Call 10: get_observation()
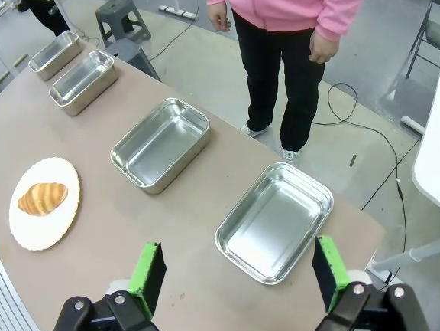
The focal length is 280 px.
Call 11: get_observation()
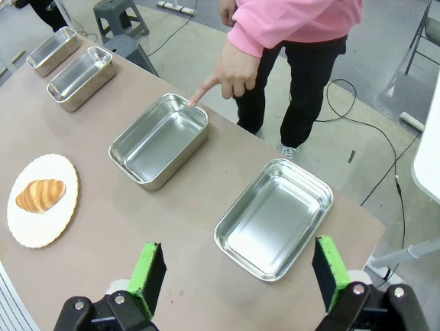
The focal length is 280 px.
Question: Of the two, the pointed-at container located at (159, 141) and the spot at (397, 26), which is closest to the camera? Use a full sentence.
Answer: Comparing the pointed-at container located at (159, 141) with the spot at (397, 26), the nearer to the camera is the pointed-at container located at (159, 141).

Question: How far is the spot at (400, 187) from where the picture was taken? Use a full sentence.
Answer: The spot at (400, 187) is at a depth of 136.1 cm.

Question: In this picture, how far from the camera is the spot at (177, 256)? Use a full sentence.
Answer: Relative to the camera, the spot at (177, 256) sits at a depth of 45.5 cm.

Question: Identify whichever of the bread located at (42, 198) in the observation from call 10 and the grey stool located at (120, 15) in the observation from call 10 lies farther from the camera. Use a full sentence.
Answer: Seen from the camera, of the bread located at (42, 198) in the observation from call 10 and the grey stool located at (120, 15) in the observation from call 10 the further one is the grey stool.

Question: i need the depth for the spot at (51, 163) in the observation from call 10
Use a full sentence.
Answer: Seen from the camera, the spot at (51, 163) in the observation from call 10 lies at a depth of 57.1 cm.

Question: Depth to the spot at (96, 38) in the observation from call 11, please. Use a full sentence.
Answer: The camera depth at the spot at (96, 38) in the observation from call 11 is 228.4 cm.

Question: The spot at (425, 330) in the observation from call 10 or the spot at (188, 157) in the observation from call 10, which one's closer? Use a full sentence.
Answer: Of the spot at (188, 157) in the observation from call 10 and the spot at (425, 330) in the observation from call 10, the camera is closer to the spot at (425, 330) in the observation from call 10.

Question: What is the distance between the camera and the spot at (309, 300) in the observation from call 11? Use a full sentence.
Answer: The spot at (309, 300) in the observation from call 11 is at a depth of 39.6 cm.

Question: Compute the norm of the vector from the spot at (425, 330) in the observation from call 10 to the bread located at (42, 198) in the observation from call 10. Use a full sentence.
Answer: The distance from the spot at (425, 330) in the observation from call 10 to the bread located at (42, 198) in the observation from call 10 is 62.2 cm.

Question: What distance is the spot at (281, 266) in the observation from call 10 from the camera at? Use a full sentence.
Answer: From where the picture was taken, the spot at (281, 266) in the observation from call 10 is about 42.9 cm away.

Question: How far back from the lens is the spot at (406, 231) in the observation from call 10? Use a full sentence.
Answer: From the look of it, the spot at (406, 231) in the observation from call 10 is 124.7 cm from the camera.

